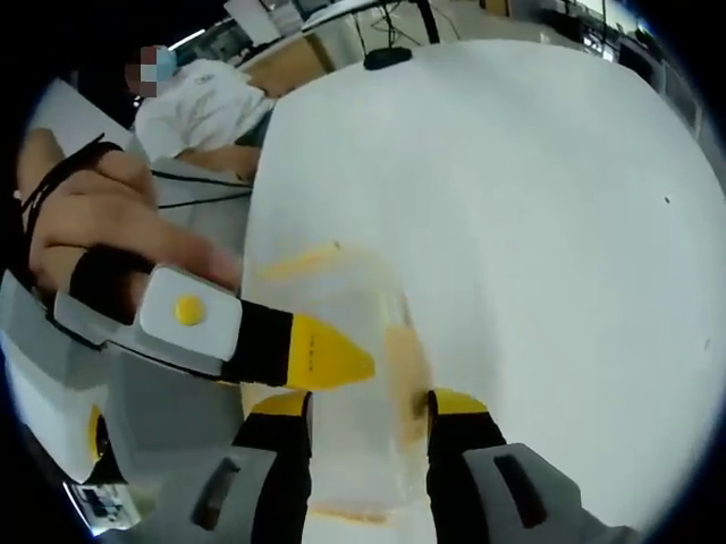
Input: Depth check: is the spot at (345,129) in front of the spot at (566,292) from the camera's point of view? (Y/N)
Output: N
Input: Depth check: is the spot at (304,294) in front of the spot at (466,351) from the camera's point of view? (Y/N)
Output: N
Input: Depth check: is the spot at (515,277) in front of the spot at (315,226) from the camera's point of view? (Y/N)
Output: Y
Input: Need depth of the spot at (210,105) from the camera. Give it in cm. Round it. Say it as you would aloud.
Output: fifty-four centimetres
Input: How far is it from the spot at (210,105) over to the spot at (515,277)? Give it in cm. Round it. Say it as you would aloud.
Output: ninety-eight centimetres
